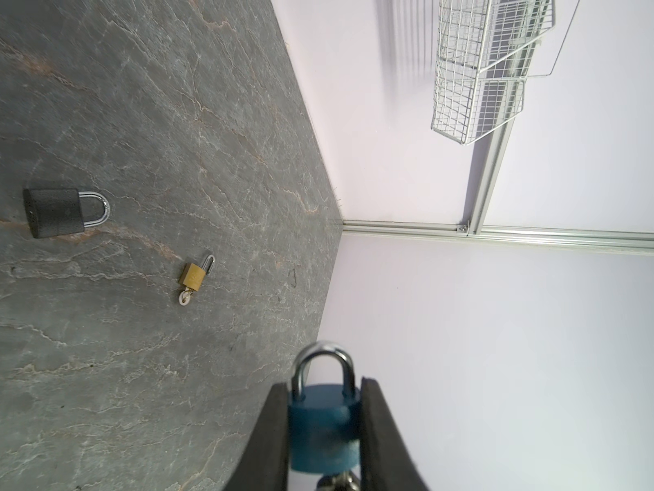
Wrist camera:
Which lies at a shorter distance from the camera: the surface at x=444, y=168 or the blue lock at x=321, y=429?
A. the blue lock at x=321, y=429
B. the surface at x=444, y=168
A.
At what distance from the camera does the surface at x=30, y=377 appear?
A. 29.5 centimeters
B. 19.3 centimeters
B.
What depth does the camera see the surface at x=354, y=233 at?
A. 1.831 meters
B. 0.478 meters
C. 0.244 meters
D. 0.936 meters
D.
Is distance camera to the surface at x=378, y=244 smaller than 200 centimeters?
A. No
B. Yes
B.
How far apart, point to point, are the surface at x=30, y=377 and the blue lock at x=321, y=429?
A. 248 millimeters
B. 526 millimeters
A.
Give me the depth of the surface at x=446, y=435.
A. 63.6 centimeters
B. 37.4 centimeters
A.
